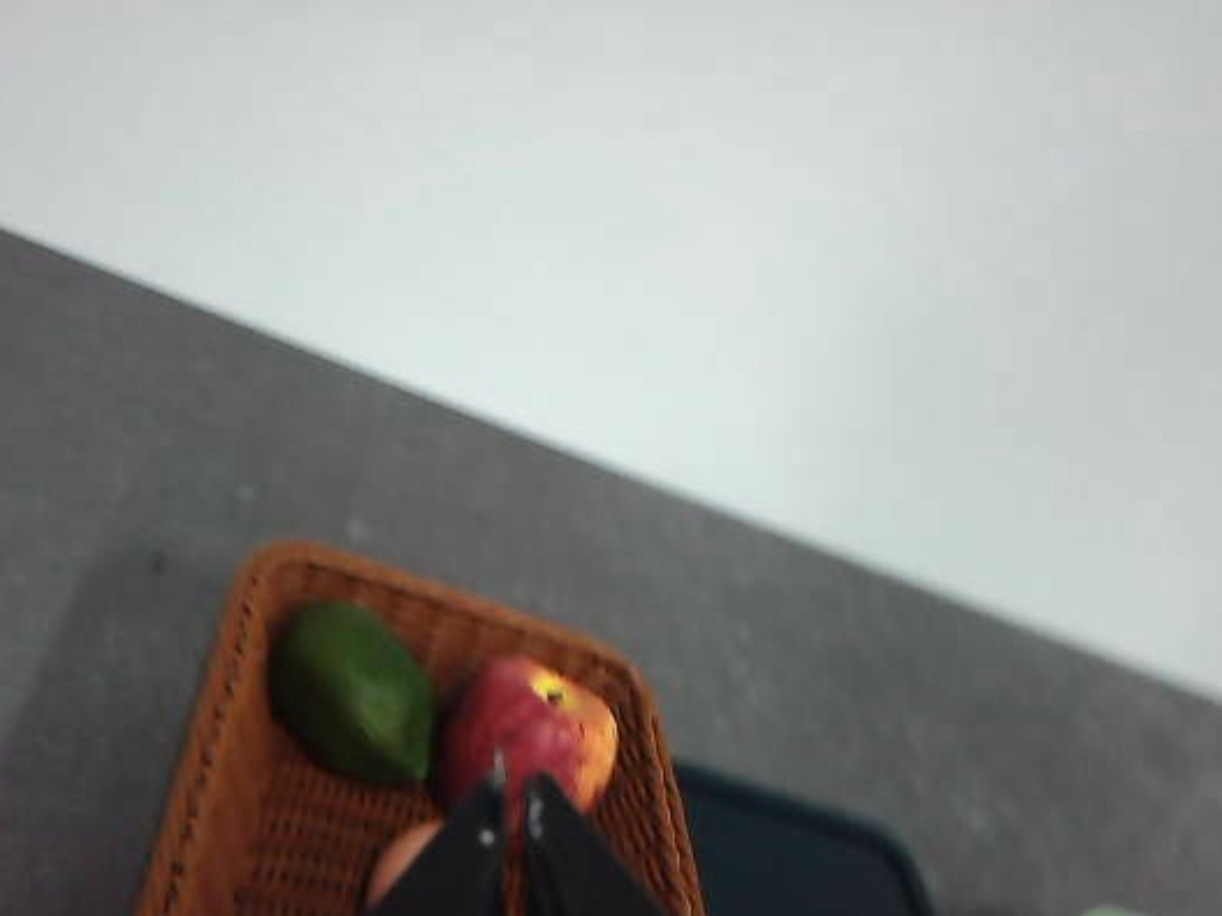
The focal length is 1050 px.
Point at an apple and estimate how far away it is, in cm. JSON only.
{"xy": [522, 713], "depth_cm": 41.0}
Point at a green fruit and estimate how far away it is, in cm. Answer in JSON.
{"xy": [358, 701], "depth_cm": 41.0}
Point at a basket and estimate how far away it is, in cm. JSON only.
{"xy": [270, 840], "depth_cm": 39.6}
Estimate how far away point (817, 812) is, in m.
0.57
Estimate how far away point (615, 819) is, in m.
0.44
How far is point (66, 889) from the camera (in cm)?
36.0
